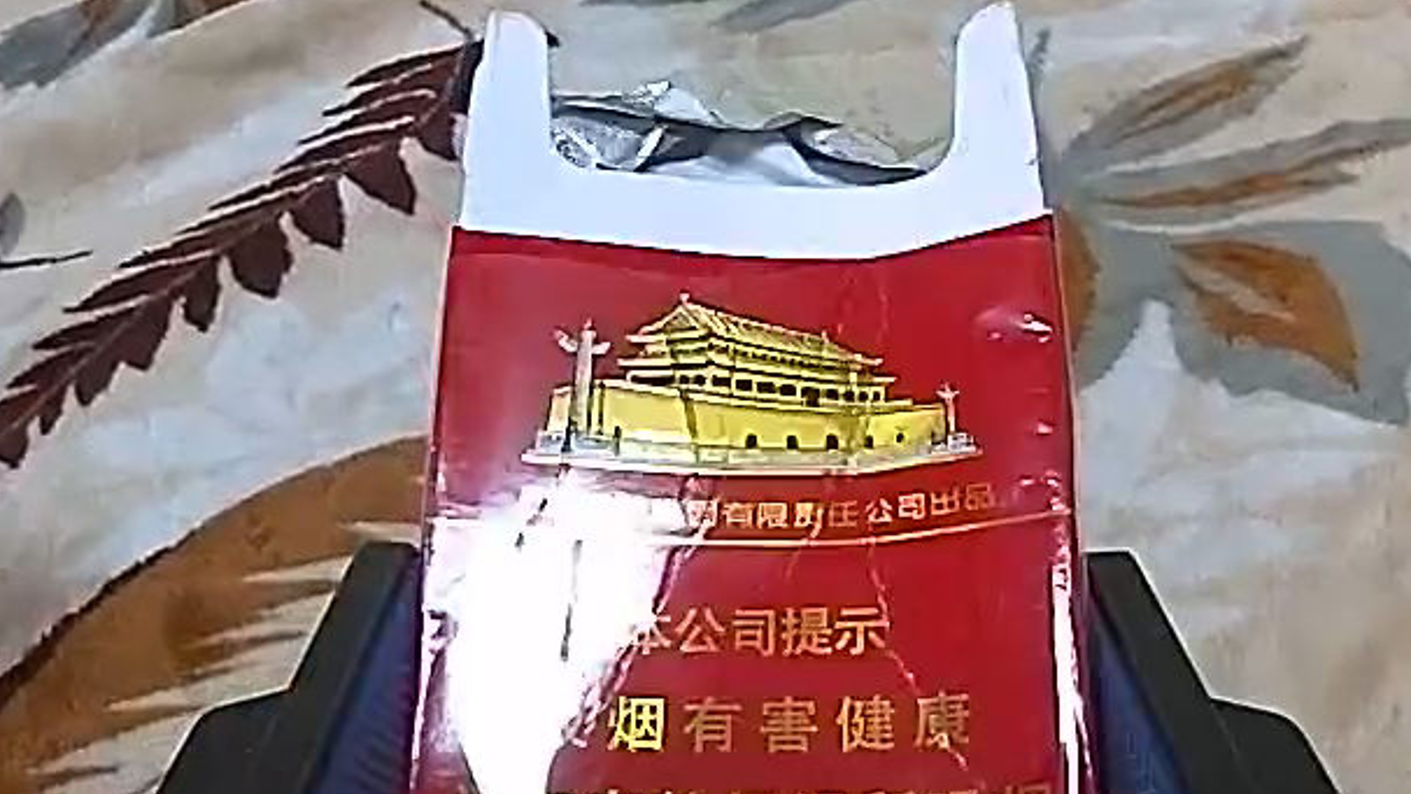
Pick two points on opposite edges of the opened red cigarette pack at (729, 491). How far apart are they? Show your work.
Actual span ≈ 5.4 cm
Edge pixels: (433, 496), (1075, 487)
Span in the image = sqrt((1075 - 433)^2 + (496 - 487)^2) = 642 px
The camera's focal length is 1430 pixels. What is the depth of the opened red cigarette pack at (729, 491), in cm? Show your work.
Distance from the camera = focal length * actual span / span in the image = 1430 * 5.4 / 642 = 12.0 cm
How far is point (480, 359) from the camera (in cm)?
12.3
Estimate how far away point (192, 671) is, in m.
0.24
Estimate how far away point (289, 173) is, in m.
0.38
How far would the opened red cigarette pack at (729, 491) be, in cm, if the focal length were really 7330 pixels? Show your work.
Distance from the camera = focal length * actual span / span in the image = 7330 * 5.4 / 642 = 61.7 cm
